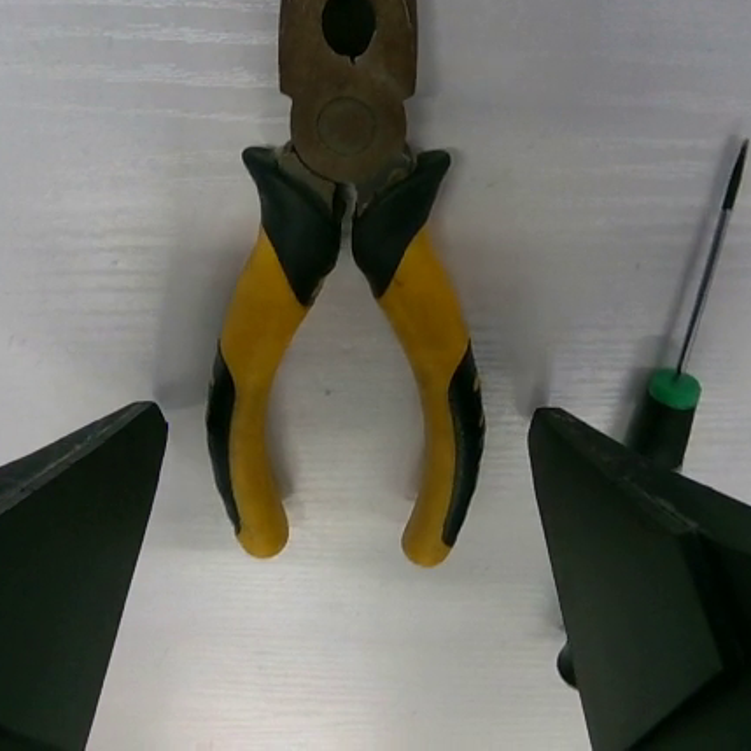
Q: Check whether the camera can see a thin green-collared screwdriver.
A: yes
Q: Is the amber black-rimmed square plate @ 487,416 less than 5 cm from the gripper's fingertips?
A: The camera can't see the amber black-rimmed square plate from here.
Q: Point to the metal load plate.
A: I don't see any metal load plate in this image.
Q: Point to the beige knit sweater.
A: I don't see any beige knit sweater in this image.
